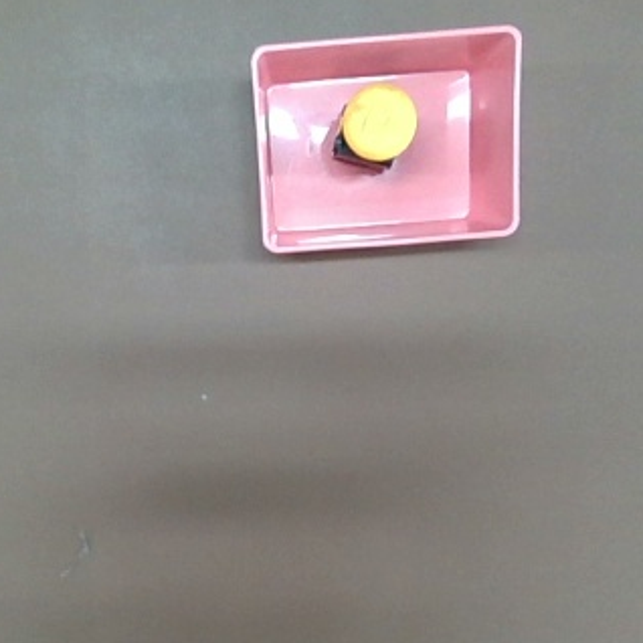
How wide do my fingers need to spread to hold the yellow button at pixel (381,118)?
38 millimetres

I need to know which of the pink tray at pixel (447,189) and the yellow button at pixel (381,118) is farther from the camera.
The pink tray, it's more distant.

